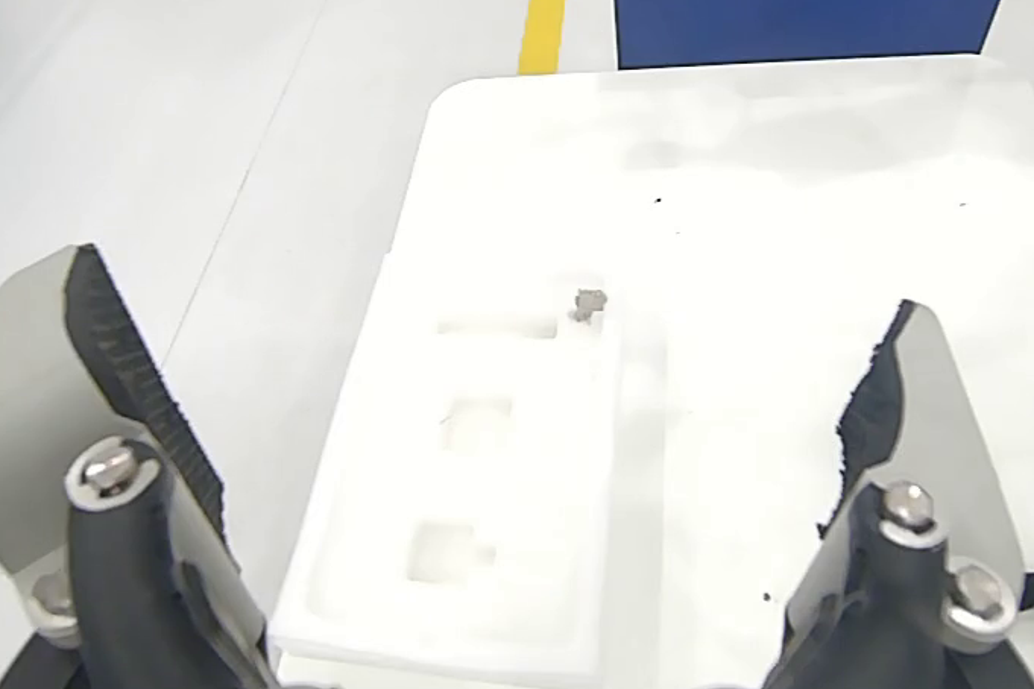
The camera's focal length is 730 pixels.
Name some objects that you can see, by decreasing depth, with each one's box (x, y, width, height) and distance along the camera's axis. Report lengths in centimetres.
small metal part: [65, 436, 96, 75]; 8.1 cm
small metal part: [941, 557, 78, 94]; 7.7 cm

